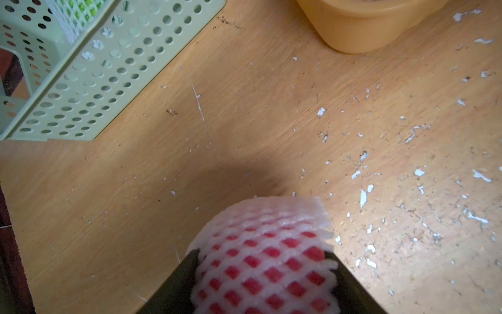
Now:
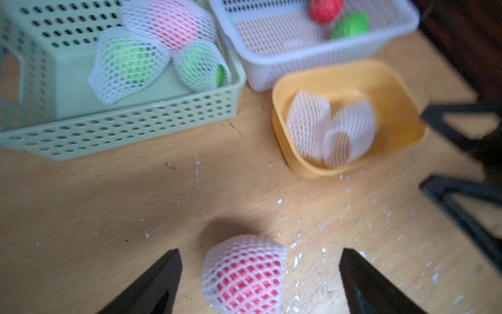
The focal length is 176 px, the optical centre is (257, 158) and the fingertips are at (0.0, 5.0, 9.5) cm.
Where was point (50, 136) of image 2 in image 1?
[50, 119]
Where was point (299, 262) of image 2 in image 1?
[370, 197]
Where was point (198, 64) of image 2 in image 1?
out of view
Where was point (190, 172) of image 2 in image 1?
[193, 112]
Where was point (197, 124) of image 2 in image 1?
[182, 44]
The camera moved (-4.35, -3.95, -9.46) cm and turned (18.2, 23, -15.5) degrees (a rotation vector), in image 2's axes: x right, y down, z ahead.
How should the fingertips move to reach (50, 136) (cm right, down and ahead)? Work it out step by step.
Match in image 1: (50, 119)
Lens distortion: small
Corrected for the turn = (50, 119) rotated by (-18.2, -23, 15.5) degrees = (-194, 53)
Parallax in x = -194 - 50 = -244 px
Pixels from centre = -194 - 257 = -451 px
Depth = (focal length × move right - pixels from centre × move ahead) / parallax = (176 × (-4.35) - (-451) × (-9.46)) / (-244) = (-765.6 - 4266.46) / (-244) = -5032.06 / (-244) = 20.6 cm
Right of the camera ≈ -24.3 cm
Down from the camera ≈ -2.4 cm
From the fingertips = (right, down, depth) - fingertips = (-24.3, -2.4, 20.6) - (0.0, 5.0, 9.5) = (-24.3, -7.4, 11.1) cm
Would the fingertips close on that exact spot? no
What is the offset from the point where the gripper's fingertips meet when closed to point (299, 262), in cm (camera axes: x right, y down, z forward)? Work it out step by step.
Match in image 1: (370, 197)
Lens distortion: small
Corrected for the turn = (370, 197) rotated by (-18.2, -23, 15.5) degrees = (275, 272)
Parallax in x = 275 - 299 = -24 px
Pixels from centre = 275 - 257 = 18 px
Depth = (focal length × move right - pixels from centre × move ahead) / parallax = (176 × (-4.35) - 18 × (-9.46)) / (-24) = (-765.6 - (-170.28)) / (-24) = -595.32 / (-24) = 24.8 cm
Right of the camera ≈ 6.0 cm
Down from the camera ≈ 13.6 cm
From the fingertips = (right, down, depth) - fingertips = (6.0, 13.6, 24.8) - (0.0, 5.0, 9.5) = (6.0, 8.6, 15.3) cm
Would the fingertips close on that exact spot? no
